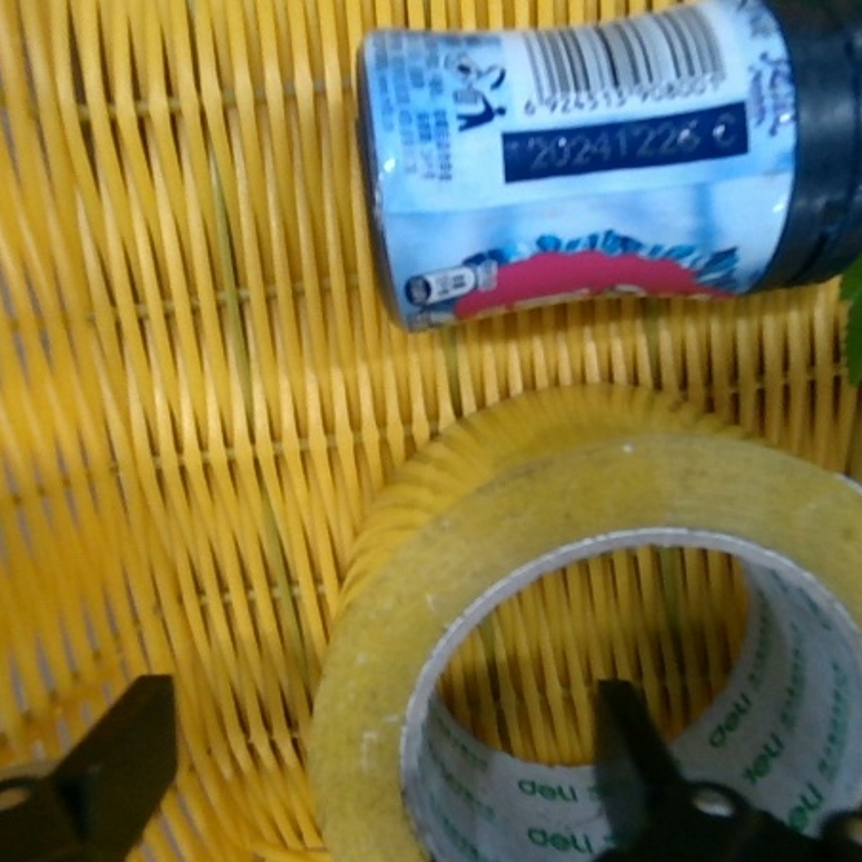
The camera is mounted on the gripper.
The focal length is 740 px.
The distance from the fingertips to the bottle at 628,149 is 12 centimetres.
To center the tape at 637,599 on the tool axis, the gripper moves 6 centimetres to the right and 2 centimetres up.
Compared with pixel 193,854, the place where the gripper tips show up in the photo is higher.
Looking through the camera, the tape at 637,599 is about 17 centimetres away.
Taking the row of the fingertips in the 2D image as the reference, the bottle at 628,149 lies above it.
